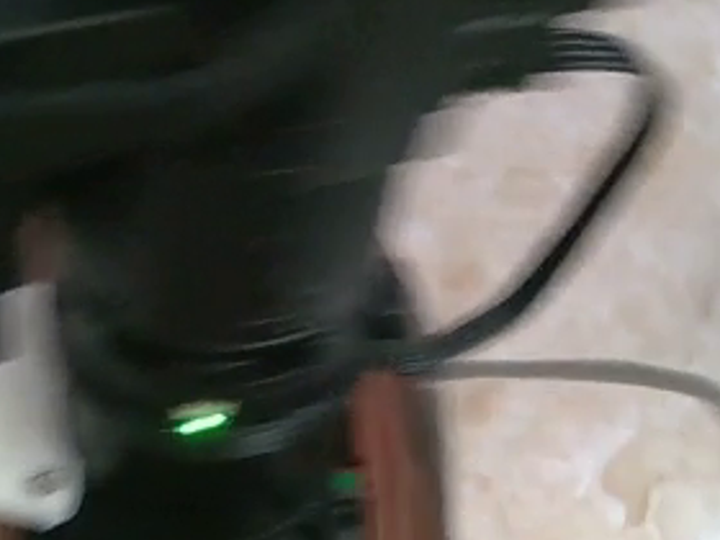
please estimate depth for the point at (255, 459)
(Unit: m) That's 0.175 meters.
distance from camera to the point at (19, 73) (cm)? I'd say 9.2 centimeters.
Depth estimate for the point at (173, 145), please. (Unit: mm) Somewhere near 109 millimeters.
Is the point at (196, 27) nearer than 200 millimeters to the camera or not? yes
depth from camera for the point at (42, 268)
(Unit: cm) Depth: 15.5 centimeters.
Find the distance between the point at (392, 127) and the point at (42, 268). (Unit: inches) approx 3.0 inches
